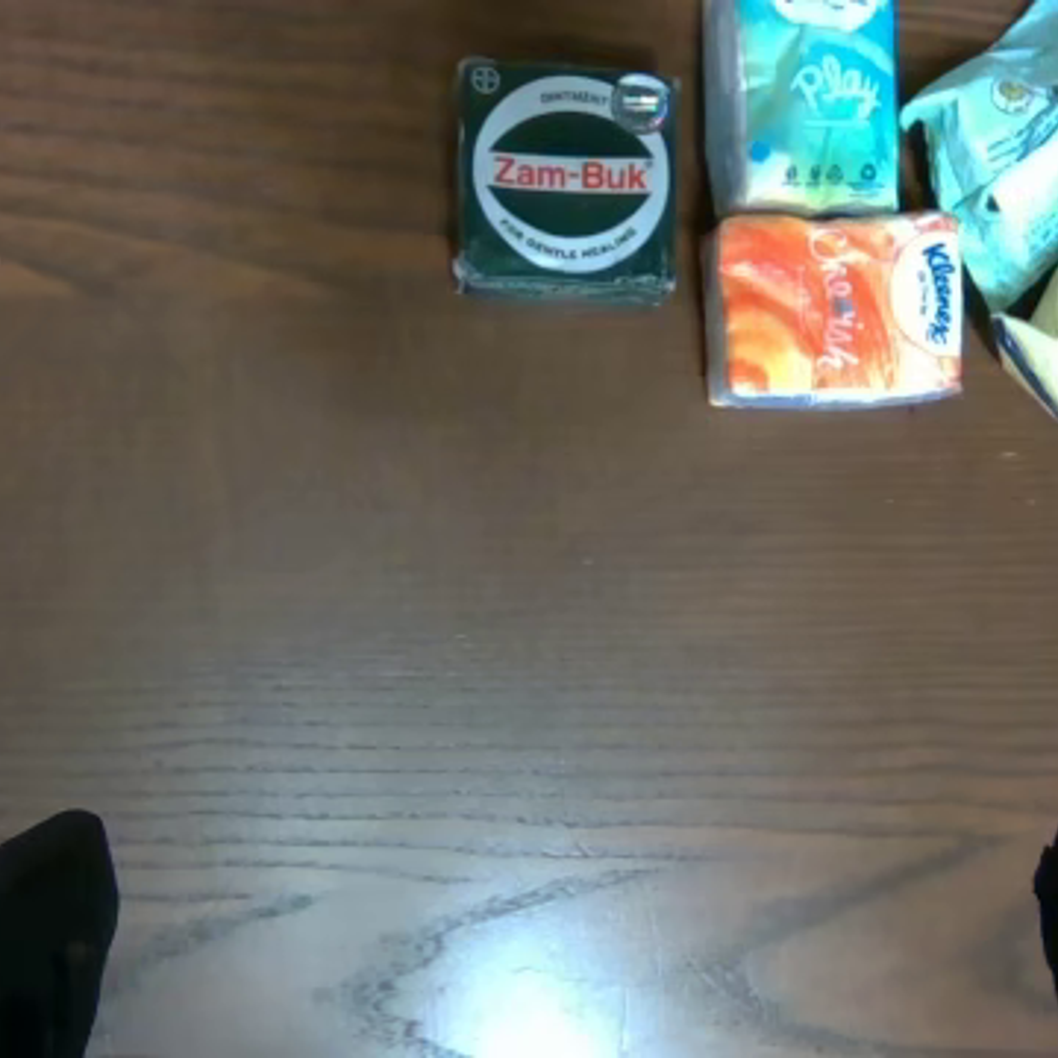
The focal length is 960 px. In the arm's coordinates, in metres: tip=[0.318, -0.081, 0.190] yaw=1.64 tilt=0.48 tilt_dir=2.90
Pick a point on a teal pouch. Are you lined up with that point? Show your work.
Teal pouch: pixel (1056, 113)
Where the gripper would land: (467, 639)
Gap right in the image ≈ 0.163 m
Gap up in the image ≈ 0.154 m
Image right, in the arm's axes = (cos(yaw), sin(yaw)) = (cos(1.64), sin(1.64)) = (-0.069, 0.998)
Image up, in the arm's axes = (-sin(yaw), cos(yaw)) = (-0.998, -0.069)
Move = gap right · image right + gap up · image up = 0.163 · (-0.069, 0.998) + 0.154 · (-0.998, -0.069) = (-0.165, 0.152) m
Goal = tip + move = (0.318, -0.081) + (-0.165, 0.152) = (0.153, 0.071) m
Distance to move = √((-0.165)² + 0.152²) = 0.224 m
Lined up (within 0.02 m)? 0.224 ≥ 0.02, so no
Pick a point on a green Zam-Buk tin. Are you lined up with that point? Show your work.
Green Zam-Buk tin: pixel (568, 127)
Where the gripper would land: (467, 639)
Gap right in the image ≈ 0.026 m
Gap up in the image ≈ 0.148 m
Image right, in the arm's axes = (cos(yaw), sin(yaw)) = (cos(1.64), sin(1.64)) = (-0.069, 0.998)
Image up, in the arm's axes = (-sin(yaw), cos(yaw)) = (-0.998, -0.069)
Move = gap right · image right + gap up · image up = 0.026 · (-0.069, 0.998) + 0.148 · (-0.998, -0.069) = (-0.149, 0.016) m
Goal = tip + move = (0.318, -0.081) + (-0.149, 0.016) = (0.169, -0.065) m
Distance to move = √((-0.149)² + 0.016²) = 0.150 m
Lined up (within 0.02 m)? 0.150 ≥ 0.02, so no
